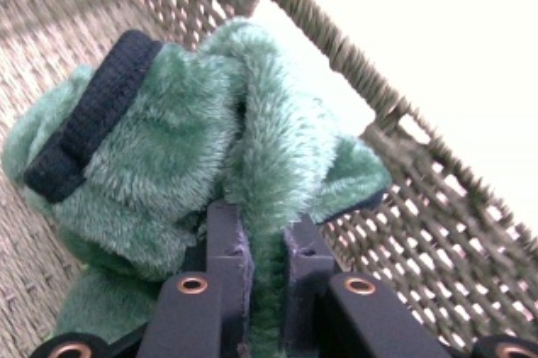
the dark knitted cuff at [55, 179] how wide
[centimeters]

1.2 cm

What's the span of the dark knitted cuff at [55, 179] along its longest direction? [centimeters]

5.9 cm

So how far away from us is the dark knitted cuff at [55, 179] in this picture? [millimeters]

114 mm

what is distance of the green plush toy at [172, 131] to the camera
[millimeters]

114 mm

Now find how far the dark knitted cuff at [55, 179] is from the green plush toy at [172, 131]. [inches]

1.5 in

